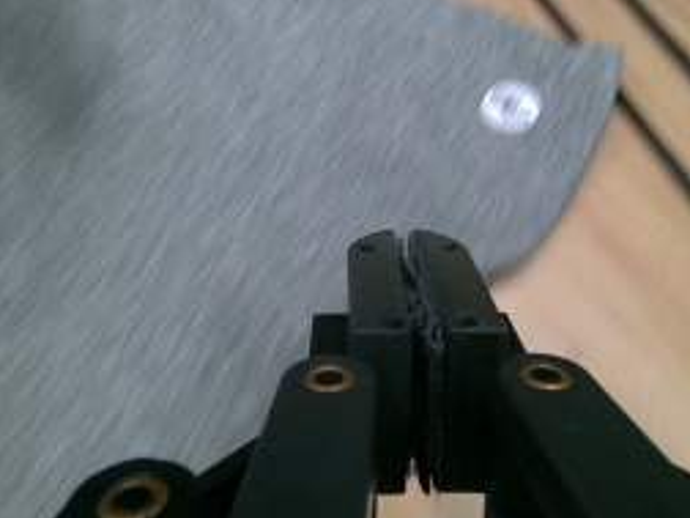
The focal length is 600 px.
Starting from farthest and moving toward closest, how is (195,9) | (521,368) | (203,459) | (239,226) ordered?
(195,9) → (239,226) → (203,459) → (521,368)

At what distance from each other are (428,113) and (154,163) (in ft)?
0.274

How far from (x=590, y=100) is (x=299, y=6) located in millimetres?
101

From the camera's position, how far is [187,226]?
0.526ft

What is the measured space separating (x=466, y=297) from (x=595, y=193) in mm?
112

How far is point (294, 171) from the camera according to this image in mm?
172

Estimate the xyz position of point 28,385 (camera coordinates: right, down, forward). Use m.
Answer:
(-0.073, 0.029, 0.139)

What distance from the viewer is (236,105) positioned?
181 millimetres

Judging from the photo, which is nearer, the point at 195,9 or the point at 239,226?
the point at 239,226

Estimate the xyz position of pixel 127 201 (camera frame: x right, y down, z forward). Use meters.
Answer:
(-0.059, -0.016, 0.162)

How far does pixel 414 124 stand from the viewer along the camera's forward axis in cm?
18.2

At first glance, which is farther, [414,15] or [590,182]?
[414,15]

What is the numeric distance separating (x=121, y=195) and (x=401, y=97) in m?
0.089

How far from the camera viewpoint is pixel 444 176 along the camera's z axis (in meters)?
0.174

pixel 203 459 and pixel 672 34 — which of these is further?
pixel 672 34

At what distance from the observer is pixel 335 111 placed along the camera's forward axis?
182 millimetres

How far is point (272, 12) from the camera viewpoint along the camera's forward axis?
0.651 ft

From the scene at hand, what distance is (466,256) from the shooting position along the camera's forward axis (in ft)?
0.314

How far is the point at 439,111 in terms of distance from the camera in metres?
0.185

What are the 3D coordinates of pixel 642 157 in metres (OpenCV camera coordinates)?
(0.092, -0.032, 0.182)

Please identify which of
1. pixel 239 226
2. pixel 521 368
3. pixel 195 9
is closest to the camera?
pixel 521 368

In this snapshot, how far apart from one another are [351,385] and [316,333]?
0.021 meters

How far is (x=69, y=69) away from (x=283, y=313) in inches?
4.03
